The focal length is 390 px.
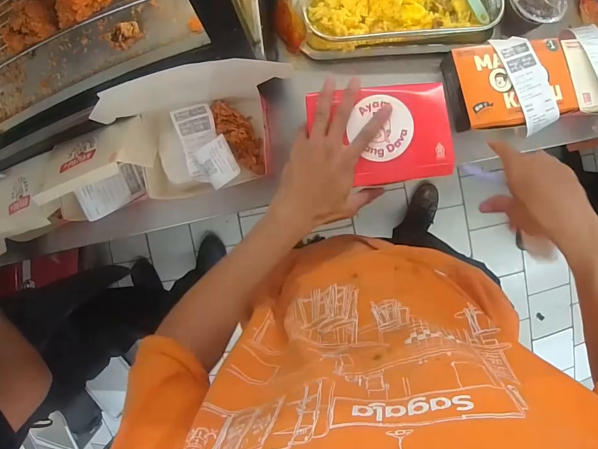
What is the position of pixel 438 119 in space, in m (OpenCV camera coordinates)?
(0.168, -0.129, 0.445)

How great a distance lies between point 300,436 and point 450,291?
23.9 cm

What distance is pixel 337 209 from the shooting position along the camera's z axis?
471mm

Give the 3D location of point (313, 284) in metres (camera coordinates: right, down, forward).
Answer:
(0.015, 0.070, 0.460)

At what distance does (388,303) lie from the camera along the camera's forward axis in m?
0.37

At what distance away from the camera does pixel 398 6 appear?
1.531 ft

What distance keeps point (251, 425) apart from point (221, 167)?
31.9 centimetres

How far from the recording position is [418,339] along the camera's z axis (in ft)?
1.02

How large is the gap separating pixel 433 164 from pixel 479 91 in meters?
0.12

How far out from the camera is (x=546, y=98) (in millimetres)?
426

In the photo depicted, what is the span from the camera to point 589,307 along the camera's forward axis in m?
0.29

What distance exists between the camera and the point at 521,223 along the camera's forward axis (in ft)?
1.07

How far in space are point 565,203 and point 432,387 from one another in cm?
19.9

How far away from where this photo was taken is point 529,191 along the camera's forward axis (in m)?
0.31

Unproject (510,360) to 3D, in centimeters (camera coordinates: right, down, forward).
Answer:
(18.2, 12.8, 30.1)

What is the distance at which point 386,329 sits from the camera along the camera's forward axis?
0.34 metres
